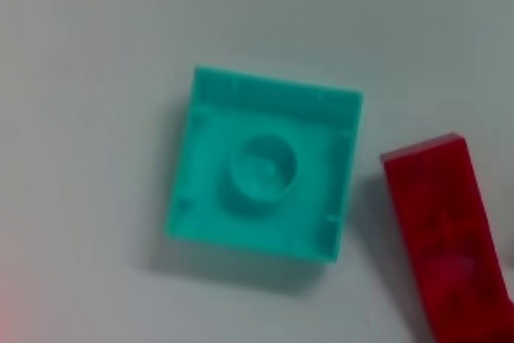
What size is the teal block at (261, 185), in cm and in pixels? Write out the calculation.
Real size ≈ 3.1 cm
Edges: (251, 248), (278, 81)
Size in the image = √((278 − 251)² + (248 − 81)²) = 169 px
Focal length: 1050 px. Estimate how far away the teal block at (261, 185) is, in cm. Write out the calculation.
Distance from the camera = focal length × real size ÷ size in the image = 1050 × 3.1 ÷ 169 = 19.3 cm
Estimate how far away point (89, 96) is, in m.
0.20
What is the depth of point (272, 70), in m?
0.20
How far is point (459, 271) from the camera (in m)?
0.19
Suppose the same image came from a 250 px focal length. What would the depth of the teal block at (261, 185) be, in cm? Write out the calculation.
Distance from the camera = focal length × real size ÷ size in the image = 250 × 3.1 ÷ 169 = 4.6 cm
